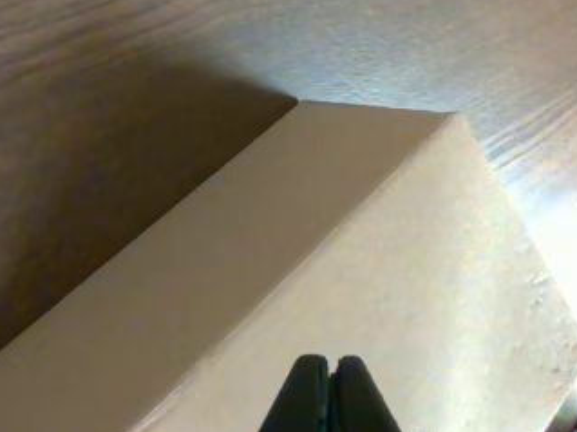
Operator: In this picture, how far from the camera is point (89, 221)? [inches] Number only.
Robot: 9.9
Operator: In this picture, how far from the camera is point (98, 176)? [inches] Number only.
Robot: 9.8
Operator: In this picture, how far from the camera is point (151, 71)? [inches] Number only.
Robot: 9.9
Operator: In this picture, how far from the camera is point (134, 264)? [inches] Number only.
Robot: 9.6
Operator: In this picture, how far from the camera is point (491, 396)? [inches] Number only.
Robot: 9.5
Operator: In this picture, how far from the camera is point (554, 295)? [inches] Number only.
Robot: 10.0
